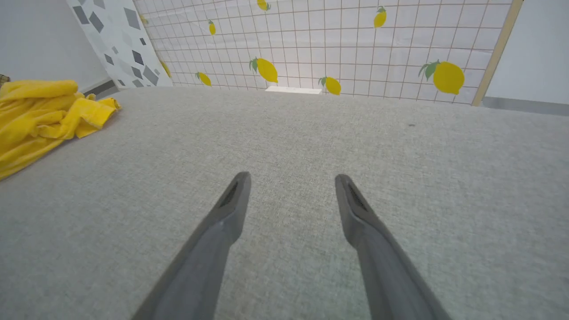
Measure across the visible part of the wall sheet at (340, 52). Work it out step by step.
Actual span ~ 126.4 cm
Endpoints: (155, 52), (493, 52)
Apparent span = 493 - 155 = 338 px
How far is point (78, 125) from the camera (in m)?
0.256
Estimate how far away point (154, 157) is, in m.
0.200
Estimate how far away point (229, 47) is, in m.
0.855
